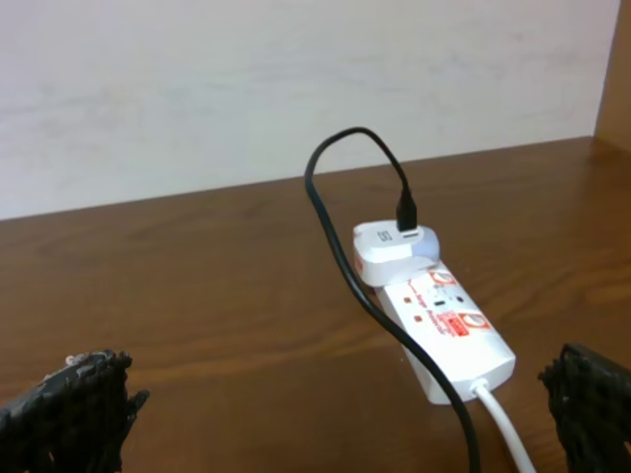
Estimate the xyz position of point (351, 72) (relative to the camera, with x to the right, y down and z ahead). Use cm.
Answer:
(4.9, -21.7, 56.3)

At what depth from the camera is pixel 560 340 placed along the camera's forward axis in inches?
12.15

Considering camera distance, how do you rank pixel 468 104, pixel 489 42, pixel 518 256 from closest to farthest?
pixel 518 256, pixel 489 42, pixel 468 104

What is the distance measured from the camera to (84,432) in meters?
0.081

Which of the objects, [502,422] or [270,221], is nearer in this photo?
[502,422]

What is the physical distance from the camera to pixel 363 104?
586 millimetres

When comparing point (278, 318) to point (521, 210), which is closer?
point (278, 318)

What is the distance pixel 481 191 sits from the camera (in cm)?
52.1

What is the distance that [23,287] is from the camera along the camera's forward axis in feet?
1.477

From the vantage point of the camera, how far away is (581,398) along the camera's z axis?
0.277ft

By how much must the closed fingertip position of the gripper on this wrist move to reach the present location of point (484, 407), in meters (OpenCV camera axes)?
(0.105, 0.075, 0.172)

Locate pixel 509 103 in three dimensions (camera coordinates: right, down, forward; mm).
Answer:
(288, -198, 619)

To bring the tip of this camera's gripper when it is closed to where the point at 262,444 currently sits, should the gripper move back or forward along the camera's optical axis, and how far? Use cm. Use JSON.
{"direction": "forward", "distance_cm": 17.0}

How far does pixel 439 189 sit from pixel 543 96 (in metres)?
0.251

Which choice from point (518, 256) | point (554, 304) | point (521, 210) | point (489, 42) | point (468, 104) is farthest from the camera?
point (468, 104)

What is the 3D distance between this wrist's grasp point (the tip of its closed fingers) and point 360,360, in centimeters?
22.7

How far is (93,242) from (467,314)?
1.413 ft

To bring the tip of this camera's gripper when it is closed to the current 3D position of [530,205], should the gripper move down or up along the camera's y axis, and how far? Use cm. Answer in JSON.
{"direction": "up", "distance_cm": 6.9}

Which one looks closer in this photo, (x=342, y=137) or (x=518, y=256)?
(x=518, y=256)

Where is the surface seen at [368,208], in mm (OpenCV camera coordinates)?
(65, -34, 514)

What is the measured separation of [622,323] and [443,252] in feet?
0.515

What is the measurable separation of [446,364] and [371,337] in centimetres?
7.0

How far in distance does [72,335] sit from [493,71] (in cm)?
60.2

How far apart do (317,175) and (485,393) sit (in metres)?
0.412

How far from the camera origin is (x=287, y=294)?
38.9 cm

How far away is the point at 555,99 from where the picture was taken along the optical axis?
2.056 ft

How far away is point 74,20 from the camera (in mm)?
486
